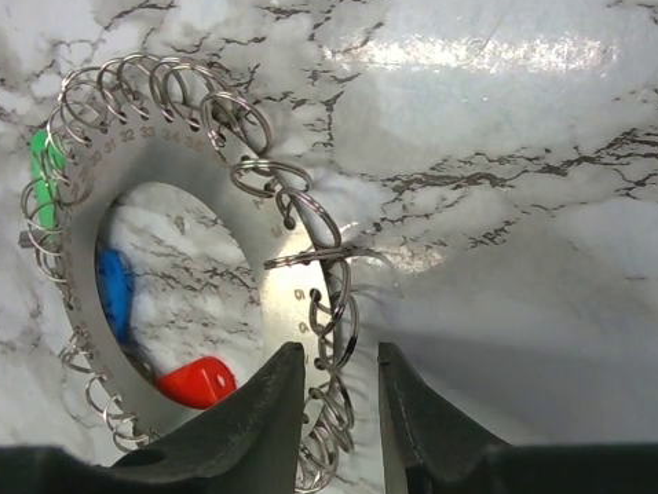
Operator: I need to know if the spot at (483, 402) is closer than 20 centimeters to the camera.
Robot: Yes
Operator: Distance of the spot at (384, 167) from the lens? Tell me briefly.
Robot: It's roughly 14.2 centimeters from the lens.
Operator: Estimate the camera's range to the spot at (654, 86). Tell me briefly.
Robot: The depth is 10.2 centimeters.
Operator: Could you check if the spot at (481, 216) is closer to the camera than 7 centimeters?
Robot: No
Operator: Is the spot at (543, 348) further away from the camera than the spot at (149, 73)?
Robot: No
